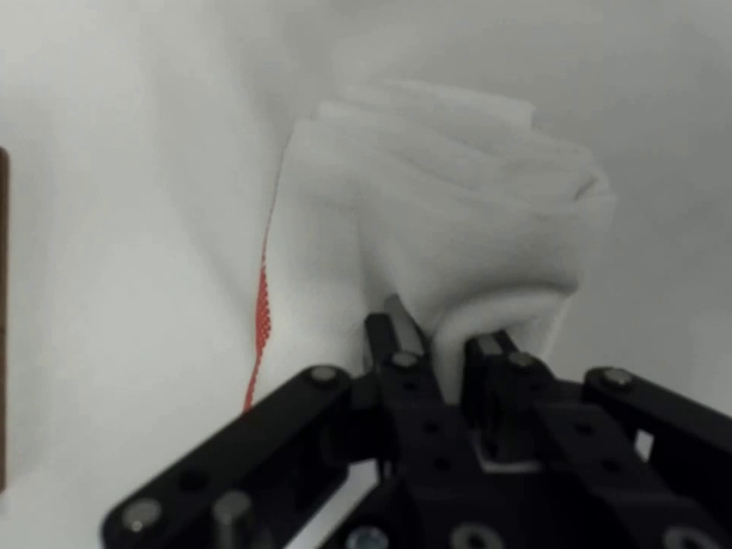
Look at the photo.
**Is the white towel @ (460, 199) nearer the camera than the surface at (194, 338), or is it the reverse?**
white towel @ (460, 199)

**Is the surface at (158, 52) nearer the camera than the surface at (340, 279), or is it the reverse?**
surface at (340, 279)

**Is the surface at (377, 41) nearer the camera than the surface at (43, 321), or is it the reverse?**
surface at (377, 41)

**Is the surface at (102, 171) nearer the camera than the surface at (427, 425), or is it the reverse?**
surface at (427, 425)

